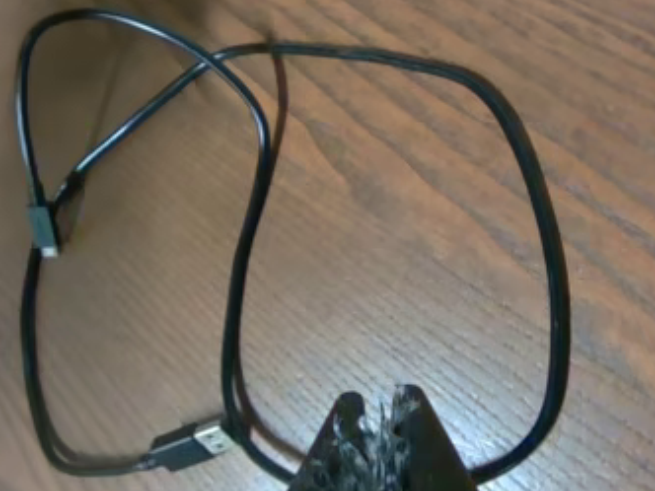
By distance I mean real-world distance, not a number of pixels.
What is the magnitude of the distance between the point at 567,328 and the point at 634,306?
20mm

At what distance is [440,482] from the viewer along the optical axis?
0.230ft

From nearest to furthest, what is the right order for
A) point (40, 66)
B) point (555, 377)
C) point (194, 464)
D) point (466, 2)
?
point (555, 377), point (466, 2), point (194, 464), point (40, 66)

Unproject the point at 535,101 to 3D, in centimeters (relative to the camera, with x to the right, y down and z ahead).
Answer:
(6.9, -4.8, 20.6)

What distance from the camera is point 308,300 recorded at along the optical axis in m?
0.24

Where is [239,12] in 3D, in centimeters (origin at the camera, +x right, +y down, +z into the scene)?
(-3.7, -10.0, 27.3)

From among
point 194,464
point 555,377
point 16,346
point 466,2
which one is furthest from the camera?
point 16,346

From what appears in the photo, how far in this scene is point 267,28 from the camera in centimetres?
26.5

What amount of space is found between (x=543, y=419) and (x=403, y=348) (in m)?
0.05

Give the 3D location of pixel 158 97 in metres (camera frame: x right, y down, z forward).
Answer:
(-0.074, -0.066, 0.286)

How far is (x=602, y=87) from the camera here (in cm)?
19.6

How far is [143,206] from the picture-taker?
0.28 m

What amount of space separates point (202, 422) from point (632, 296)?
0.16 m

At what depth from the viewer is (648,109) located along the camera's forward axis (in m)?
0.19

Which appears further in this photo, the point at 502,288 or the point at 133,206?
the point at 133,206

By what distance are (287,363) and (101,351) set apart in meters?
0.09

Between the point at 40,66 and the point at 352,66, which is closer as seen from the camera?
the point at 352,66

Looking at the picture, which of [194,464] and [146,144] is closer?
[194,464]

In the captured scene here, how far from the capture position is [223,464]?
0.801ft

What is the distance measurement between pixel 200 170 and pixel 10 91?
142 mm

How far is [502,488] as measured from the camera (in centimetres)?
19.5

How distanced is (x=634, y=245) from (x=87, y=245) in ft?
0.75

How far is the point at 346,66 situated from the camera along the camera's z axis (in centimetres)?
24.4
